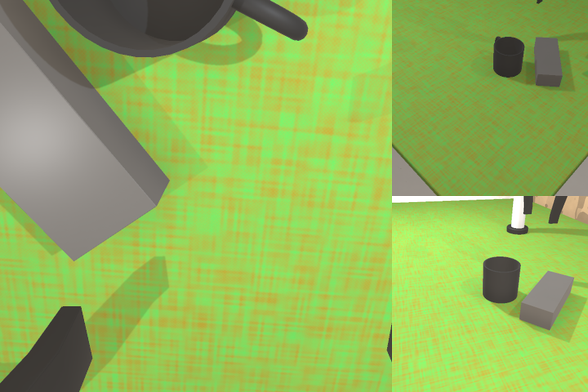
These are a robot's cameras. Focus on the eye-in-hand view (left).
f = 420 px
Pointing the TCP at the block means moving it in the image up.
The block lies to the gripper's left.
The forward distance from the fingertips along the tool axis to the block is 120 millimetres.
